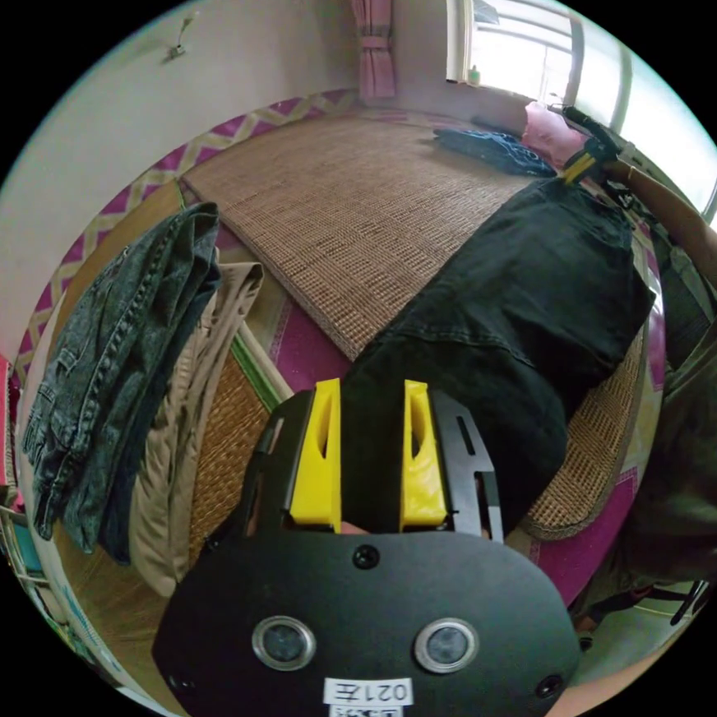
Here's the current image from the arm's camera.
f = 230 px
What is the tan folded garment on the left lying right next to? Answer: Folded dark denim clothes
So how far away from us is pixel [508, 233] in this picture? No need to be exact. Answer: I'd say 12 inches.
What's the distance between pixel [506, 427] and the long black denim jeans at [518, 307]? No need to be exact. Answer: 6 inches
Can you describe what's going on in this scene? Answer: Two grippers with yellow fingers are handling a dark garment spread out in a room, with someone partly visible on the right. Other folded clothes are lying around, and bright light comes in through a window.
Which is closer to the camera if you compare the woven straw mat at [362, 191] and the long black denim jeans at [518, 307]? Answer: The long black denim jeans is closer.
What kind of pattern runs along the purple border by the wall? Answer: It has a pale zigzag pattern.
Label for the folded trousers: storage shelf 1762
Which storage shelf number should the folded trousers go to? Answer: The folded trousers should go to storage shelf 1762.
